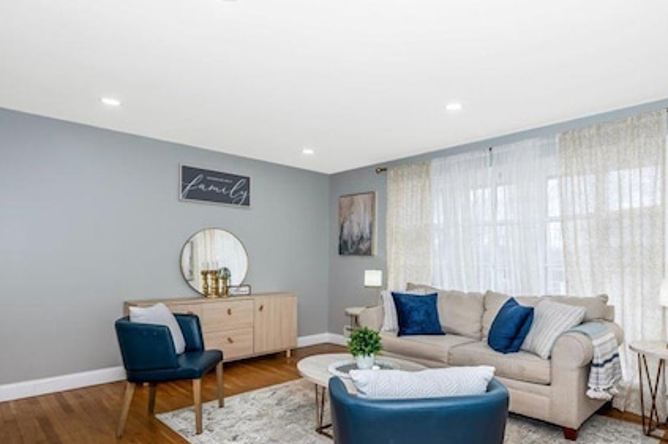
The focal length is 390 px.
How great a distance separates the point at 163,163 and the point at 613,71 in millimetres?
4494

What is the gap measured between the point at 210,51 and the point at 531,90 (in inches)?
92.4

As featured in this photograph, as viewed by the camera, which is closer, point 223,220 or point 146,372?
point 146,372

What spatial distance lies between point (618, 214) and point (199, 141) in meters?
4.40

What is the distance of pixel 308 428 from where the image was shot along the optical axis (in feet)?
9.49

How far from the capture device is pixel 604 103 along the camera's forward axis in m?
3.23

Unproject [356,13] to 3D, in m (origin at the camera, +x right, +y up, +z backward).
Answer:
(0.14, 1.10, -2.27)

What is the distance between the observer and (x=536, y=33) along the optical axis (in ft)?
7.64

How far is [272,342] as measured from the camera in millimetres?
5068

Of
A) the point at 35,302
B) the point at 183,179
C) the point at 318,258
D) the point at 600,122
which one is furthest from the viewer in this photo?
the point at 318,258

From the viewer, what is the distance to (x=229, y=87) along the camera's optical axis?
3.33m

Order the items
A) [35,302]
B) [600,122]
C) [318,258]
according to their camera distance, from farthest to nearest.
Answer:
1. [318,258]
2. [35,302]
3. [600,122]

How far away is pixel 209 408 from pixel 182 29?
2.84 meters

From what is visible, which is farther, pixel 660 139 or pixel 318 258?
pixel 318 258

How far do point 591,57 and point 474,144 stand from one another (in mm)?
1984

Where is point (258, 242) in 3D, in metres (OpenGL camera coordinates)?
(-0.99, -0.32, -5.55)

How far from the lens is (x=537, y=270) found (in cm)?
373

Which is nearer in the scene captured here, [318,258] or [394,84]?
[394,84]

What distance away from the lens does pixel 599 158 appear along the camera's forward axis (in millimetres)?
3372

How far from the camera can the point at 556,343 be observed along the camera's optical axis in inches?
104

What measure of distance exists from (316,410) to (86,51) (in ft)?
9.87

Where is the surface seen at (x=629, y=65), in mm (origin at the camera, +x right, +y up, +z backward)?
(2019, 1055, -2593)

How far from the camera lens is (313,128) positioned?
167 inches
